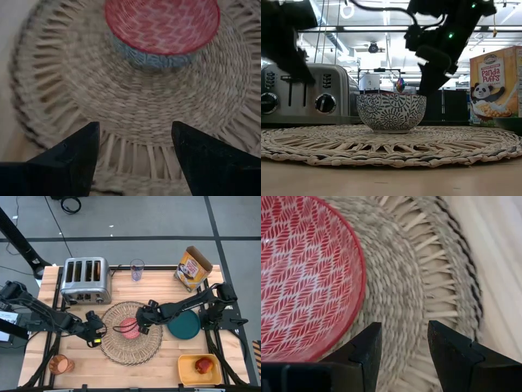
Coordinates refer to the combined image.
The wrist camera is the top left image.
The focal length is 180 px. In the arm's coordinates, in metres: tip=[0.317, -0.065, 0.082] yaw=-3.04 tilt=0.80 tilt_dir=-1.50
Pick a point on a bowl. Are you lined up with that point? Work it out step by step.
Bowl: at (162, 24)
Spot straight below the gripper: (130, 152)
Error right in the picture ≈ 0.031 m
Error up in the picture ≈ 0.117 m
Picture right, in the arm's axes = (cos(yaw), sin(yaw)) = (cos(-3.04), sin(-3.04)) = (-0.995, -0.101)
Picture up, in the arm's axes = (-sin(yaw), cos(yaw)) = (0.101, -0.995)
Move = error right × picture right + error up × picture up = 0.031 × (-0.995, -0.101) + 0.117 × (0.101, -0.995) = (-0.019, -0.120) m
Goal = tip + move = (0.317, -0.065) + (-0.019, -0.120) = (0.298, -0.185) m
Length of the move = √((-0.019)² + (-0.120)²) = 0.121 m
Lined up (within 0.02 m)? 0.121 ≥ 0.02, so no
